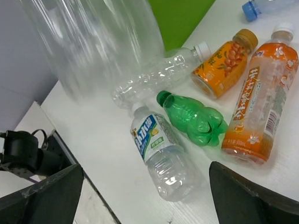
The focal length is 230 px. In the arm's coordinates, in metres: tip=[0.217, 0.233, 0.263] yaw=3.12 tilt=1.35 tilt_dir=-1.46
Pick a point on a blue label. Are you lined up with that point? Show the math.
Blue label: pixel (161, 149)
Going straight down, the gripper lands at: (233, 209)
Gap right in the image ≈ -0.082 m
Gap up in the image ≈ 0.091 m
Image right, in the arm's axes = (cos(yaw), sin(yaw)) = (cos(3.12), sin(3.12)) = (-1.000, 0.022)
Image up, in the arm's axes = (-sin(yaw), cos(yaw)) = (-0.022, -1.000)
Move = gap right · image right + gap up · image up = -0.082 · (-1.000, 0.022) + 0.091 · (-0.022, -1.000) = (0.080, -0.093) m
Goal = tip + move = (0.217, 0.233) + (0.080, -0.093) = (0.297, 0.140) m
Length of the move = √(0.080² + (-0.093)²) = 0.123 m
Lined up (within 0.02 m)? 0.123 ≥ 0.02, so no
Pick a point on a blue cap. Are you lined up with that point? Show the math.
Blue cap: pixel (251, 9)
Going straight down, the gripper lands at: (233, 209)
Gap right in the image ≈ 0.095 m
Gap up in the image ≈ 0.324 m
Image right, in the arm's axes = (cos(yaw), sin(yaw)) = (cos(3.12), sin(3.12)) = (-1.000, 0.022)
Image up, in the arm's axes = (-sin(yaw), cos(yaw)) = (-0.022, -1.000)
Move = gap right · image right + gap up · image up = 0.095 · (-1.000, 0.022) + 0.324 · (-0.022, -1.000) = (-0.102, -0.322) m
Goal = tip + move = (0.217, 0.233) + (-0.102, -0.322) = (0.115, -0.089) m
Length of the move = √((-0.102)² + (-0.322)²) = 0.338 m
Lined up (within 0.02 m)? 0.338 ≥ 0.02, so no
